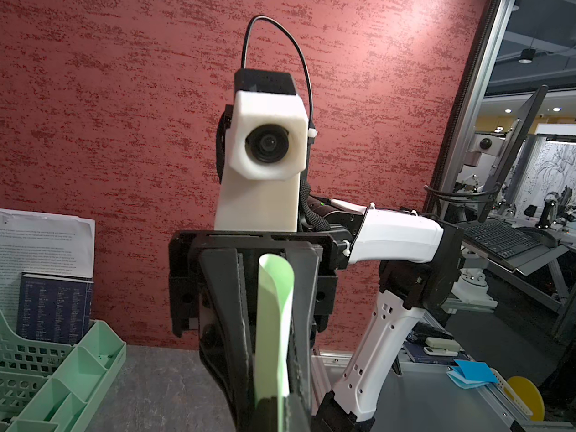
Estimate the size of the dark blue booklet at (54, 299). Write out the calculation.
Actual size ≈ 13.1 cm
Edge pixels: (51, 342), (57, 275)
Size in pixels = √((57 − 51)² + (342 − 275)²) = 67 px
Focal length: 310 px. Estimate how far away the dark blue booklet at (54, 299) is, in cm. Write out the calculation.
Depth = focal length × actual size / size in pixels = 310 × 13.1 / 67 = 60.6 cm
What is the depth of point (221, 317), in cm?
14.1
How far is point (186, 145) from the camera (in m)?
0.660
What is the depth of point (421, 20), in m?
0.636
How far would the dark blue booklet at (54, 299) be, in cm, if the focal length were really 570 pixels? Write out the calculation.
Depth = focal length × actual size / size in pixels = 570 × 13.1 / 67 = 111.4 cm
